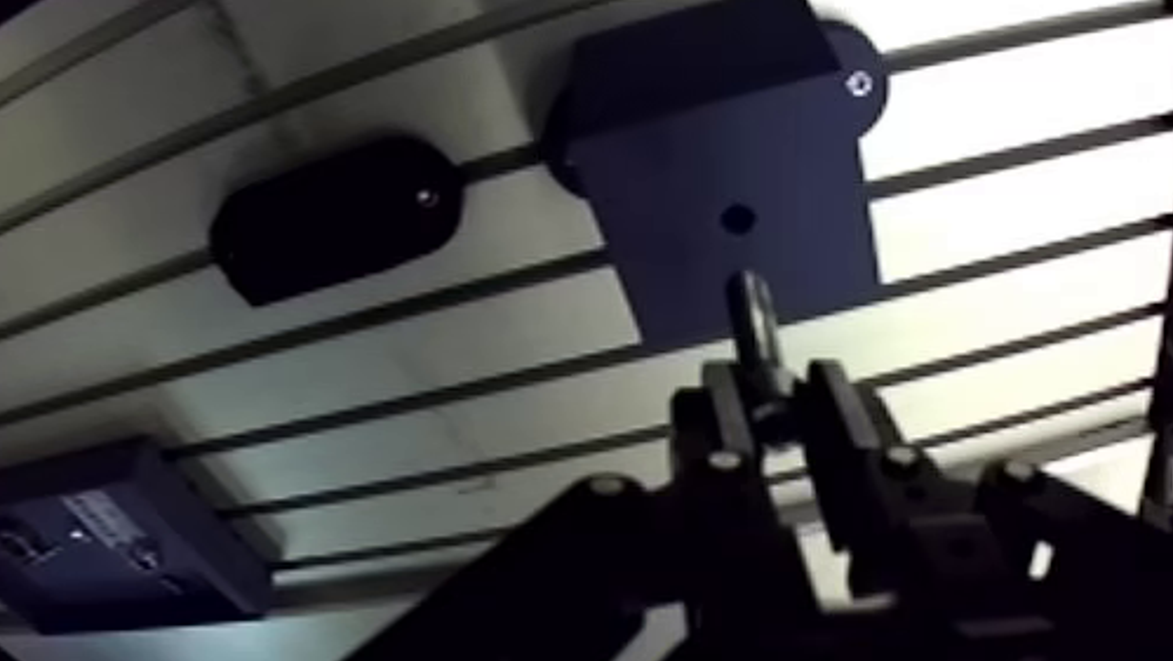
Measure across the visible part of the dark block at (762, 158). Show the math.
Physical size ≈ 7.7 cm
Edges: (589, 204), (866, 132)
Apparent size = √((866 − 589)² + (204 − 132)²) = 286 px
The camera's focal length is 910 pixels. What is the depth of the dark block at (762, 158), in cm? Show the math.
Distance = focal length × physical size / apparent size = 910 × 7.7 / 286 = 24.5 cm
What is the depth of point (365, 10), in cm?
27.6
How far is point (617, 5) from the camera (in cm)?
27.9
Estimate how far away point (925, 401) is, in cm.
39.4
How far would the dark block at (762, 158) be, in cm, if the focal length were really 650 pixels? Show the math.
Distance = focal length × physical size / apparent size = 650 × 7.7 / 286 = 17.5 cm
